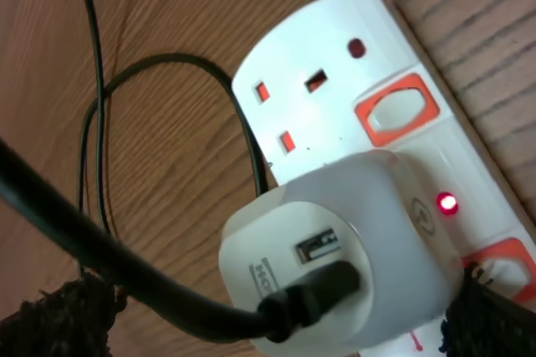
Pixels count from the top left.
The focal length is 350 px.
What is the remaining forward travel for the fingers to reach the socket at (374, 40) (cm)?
Along the tool axis, the socket at (374, 40) sits beyond the tool tip by 4.4 cm.
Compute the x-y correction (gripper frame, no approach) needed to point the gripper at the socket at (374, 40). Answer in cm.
In gripper coordinates, pointing the fingers straight at the socket at (374, 40) calls for a shift of 2.8 cm to the right and 6.2 cm up.
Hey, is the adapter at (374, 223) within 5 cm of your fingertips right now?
yes
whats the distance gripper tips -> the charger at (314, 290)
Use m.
Measured from the fingertips, the charger at (314, 290) is 0.030 m away.
